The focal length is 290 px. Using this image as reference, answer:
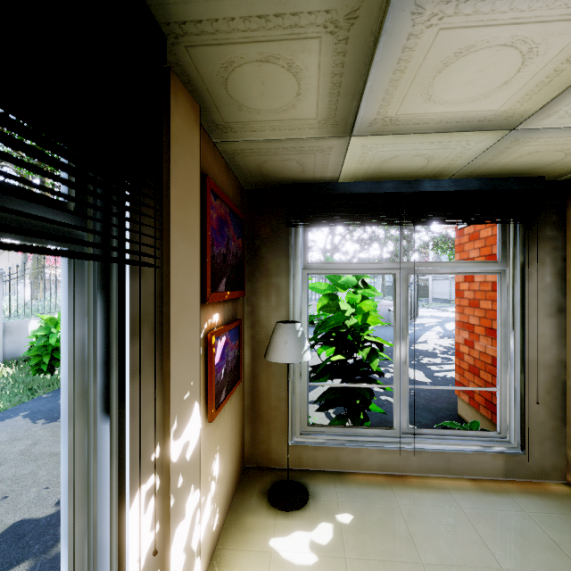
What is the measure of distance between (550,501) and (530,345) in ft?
4.24

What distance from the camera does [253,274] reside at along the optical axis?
2881 millimetres

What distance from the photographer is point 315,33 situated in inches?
43.5

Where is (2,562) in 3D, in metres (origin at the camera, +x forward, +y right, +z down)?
(2.25, -2.23, 2.18)

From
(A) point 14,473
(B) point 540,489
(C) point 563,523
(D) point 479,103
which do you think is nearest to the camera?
(D) point 479,103

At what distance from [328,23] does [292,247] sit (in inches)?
73.8

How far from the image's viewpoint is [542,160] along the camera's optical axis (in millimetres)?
2225

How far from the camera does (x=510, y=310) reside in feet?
8.83

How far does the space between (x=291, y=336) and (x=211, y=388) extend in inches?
30.9

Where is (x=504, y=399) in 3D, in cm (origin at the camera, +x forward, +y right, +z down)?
(272, 209, 108)

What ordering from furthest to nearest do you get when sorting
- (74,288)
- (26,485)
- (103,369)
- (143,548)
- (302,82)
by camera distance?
(26,485)
(302,82)
(143,548)
(103,369)
(74,288)

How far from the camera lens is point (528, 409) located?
2.60 metres

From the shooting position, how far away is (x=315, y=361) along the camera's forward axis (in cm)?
816

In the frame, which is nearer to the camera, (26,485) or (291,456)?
(291,456)

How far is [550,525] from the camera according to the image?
7.15ft

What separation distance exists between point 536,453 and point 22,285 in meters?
24.0

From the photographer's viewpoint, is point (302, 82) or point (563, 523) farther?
point (563, 523)

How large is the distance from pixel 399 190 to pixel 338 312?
1538mm

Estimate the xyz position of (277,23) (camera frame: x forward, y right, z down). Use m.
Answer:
(1.06, -0.03, -0.98)

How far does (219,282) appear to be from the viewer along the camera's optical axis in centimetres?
195

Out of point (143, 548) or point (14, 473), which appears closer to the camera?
point (143, 548)

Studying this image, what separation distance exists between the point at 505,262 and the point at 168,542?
10.8 feet

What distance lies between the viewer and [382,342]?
3.38 metres
